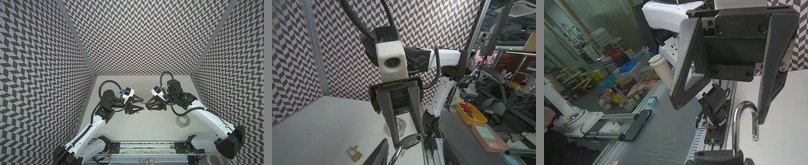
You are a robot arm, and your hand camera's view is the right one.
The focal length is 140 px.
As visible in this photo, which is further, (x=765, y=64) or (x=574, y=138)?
(x=574, y=138)

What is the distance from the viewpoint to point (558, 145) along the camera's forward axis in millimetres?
937

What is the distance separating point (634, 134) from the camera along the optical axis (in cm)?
70.5

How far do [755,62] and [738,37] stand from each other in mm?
35

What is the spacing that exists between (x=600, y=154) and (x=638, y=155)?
22.9 cm

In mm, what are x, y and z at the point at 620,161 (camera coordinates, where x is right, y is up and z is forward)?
(-214, -303, 638)

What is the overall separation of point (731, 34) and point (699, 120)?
49.3 cm

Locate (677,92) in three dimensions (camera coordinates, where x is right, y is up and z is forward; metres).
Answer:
(0.003, -0.008, 0.113)

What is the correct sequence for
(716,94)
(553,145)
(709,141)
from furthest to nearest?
(553,145), (709,141), (716,94)

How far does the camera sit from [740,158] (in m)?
0.08

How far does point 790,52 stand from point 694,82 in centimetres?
8.9

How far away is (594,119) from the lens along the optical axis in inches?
37.86

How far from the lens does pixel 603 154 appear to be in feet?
2.39

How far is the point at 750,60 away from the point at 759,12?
1.85 inches

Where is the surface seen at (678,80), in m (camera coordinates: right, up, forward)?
(0.004, 0.001, 0.113)

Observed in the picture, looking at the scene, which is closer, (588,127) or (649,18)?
(649,18)

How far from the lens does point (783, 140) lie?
1.102ft

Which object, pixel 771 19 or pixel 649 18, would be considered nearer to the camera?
pixel 771 19

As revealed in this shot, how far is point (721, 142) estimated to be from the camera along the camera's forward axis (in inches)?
17.23

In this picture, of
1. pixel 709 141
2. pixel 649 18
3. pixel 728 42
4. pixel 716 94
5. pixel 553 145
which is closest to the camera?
pixel 728 42

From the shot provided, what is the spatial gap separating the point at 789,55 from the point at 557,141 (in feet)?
3.77

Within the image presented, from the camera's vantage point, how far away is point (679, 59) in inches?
4.82

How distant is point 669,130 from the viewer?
62.5cm
